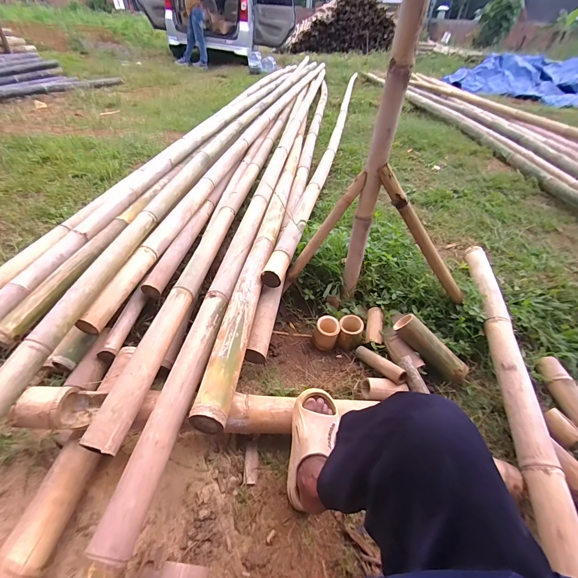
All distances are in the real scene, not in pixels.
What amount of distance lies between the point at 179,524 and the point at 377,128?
1044 millimetres

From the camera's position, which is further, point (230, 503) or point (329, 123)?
point (329, 123)

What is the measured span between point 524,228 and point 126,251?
5.698ft

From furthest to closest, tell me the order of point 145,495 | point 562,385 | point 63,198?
point 63,198 > point 562,385 > point 145,495

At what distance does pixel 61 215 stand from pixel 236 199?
2.609 ft

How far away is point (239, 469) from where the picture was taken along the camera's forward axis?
2.387ft

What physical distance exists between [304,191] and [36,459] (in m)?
1.34

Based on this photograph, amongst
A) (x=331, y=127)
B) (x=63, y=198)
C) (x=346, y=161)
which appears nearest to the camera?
(x=63, y=198)

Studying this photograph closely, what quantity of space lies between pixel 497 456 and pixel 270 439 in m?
0.59

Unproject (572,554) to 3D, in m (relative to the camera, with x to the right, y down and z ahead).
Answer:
(0.523, 0.489, 0.546)

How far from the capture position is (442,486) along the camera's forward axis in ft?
1.17

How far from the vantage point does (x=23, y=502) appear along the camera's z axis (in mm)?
655

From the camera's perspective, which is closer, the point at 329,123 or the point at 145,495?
the point at 145,495

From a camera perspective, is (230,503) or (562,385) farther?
(562,385)

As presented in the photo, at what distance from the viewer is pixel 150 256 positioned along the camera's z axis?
3.488 feet

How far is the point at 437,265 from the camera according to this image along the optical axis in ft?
3.25

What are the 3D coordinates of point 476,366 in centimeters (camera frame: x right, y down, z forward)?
(61.9, 25.6, 98.0)

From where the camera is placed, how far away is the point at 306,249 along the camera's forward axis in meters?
1.02

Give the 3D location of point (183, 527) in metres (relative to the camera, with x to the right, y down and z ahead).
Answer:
(-0.225, 0.511, 0.636)

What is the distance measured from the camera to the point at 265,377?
923 mm

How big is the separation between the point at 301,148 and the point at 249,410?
173.9cm

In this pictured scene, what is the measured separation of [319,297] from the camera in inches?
44.05

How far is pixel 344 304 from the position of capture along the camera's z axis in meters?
1.10
